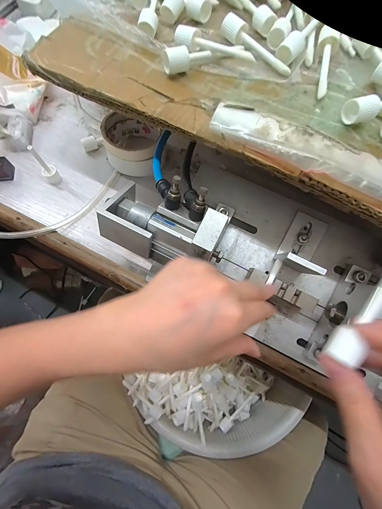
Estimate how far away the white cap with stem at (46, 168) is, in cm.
33.1
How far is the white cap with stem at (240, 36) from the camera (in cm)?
23.0
